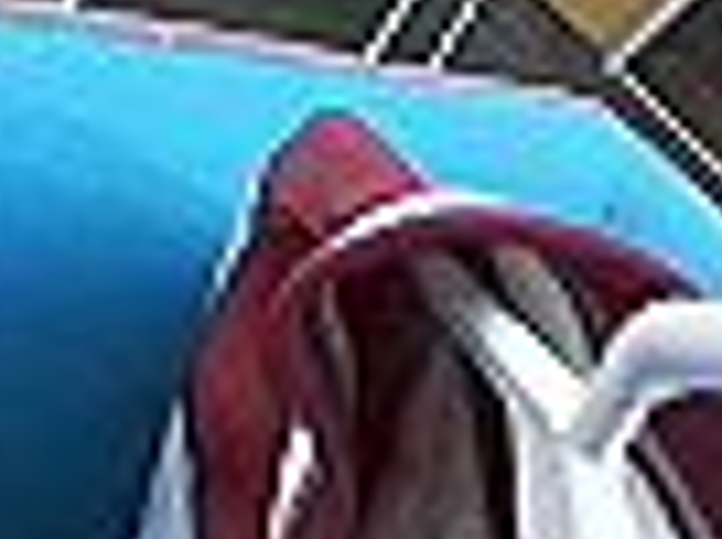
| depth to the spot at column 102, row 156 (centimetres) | 38.6 |
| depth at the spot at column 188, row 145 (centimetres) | 42.1 |
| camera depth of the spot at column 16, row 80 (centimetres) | 35.6 |
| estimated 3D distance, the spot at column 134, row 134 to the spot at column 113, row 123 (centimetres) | 1.1 |
